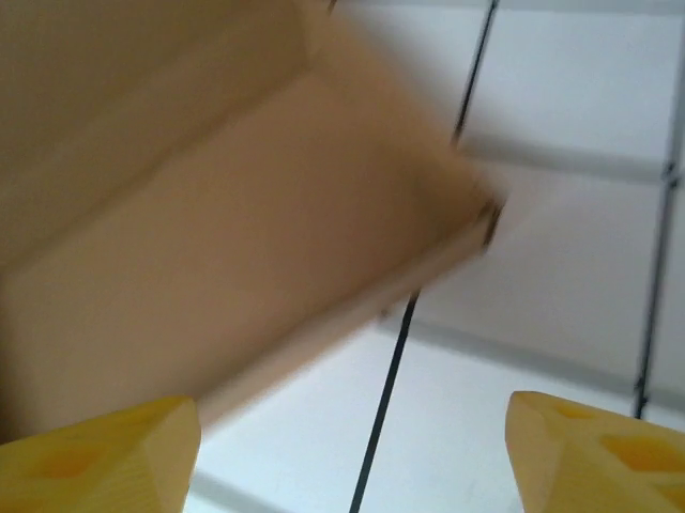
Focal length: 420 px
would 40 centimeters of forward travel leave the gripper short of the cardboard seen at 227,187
Nope
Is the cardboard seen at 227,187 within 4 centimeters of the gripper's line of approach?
Nope
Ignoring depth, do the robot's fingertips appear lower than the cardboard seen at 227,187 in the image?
Yep
